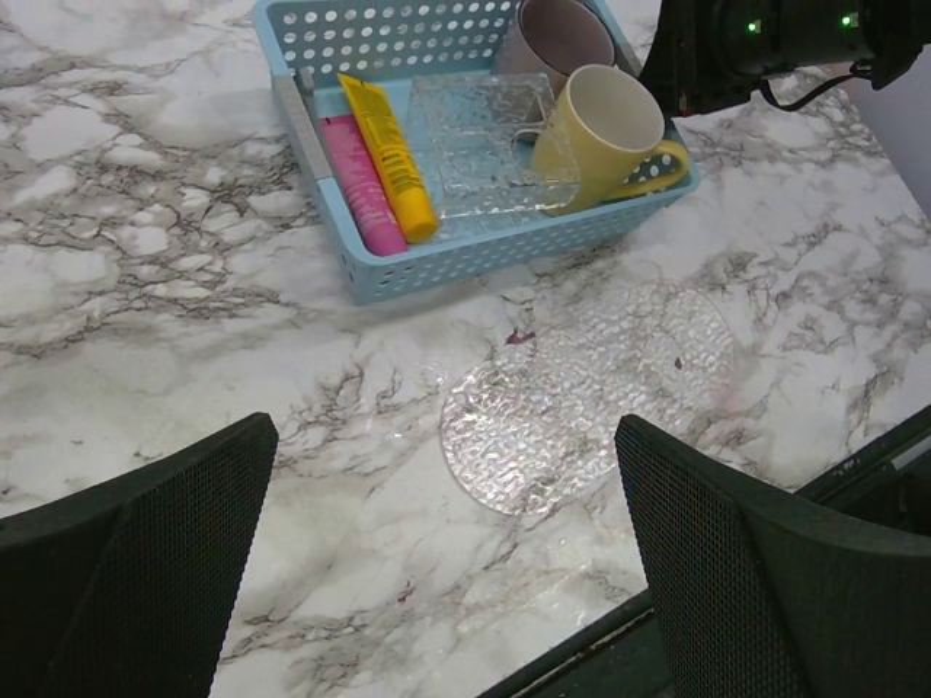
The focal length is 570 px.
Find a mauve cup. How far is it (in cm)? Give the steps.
Location: (557, 37)
Edges: (510, 28), (611, 63)
Size in pixels = sqrt((611 - 510)^2 + (63 - 28)^2) = 107 px
Actual size ≈ 8.8 cm
Distance from the camera = focal length * actual size / size in pixels = 570 * 8.8 / 107 = 46.9 cm
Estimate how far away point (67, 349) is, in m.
0.348
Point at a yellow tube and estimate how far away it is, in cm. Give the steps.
Location: (396, 167)
Edges: (374, 160), (406, 147)
Size in pixels = sqrt((406 - 374)^2 + (160 - 147)^2) = 35 px
Actual size ≈ 2.6 cm
Distance from the camera = focal length * actual size / size in pixels = 570 * 2.6 / 35 = 42.3 cm
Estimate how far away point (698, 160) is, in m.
0.585
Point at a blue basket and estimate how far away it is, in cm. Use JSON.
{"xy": [386, 42], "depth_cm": 45.1}
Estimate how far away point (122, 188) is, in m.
0.391
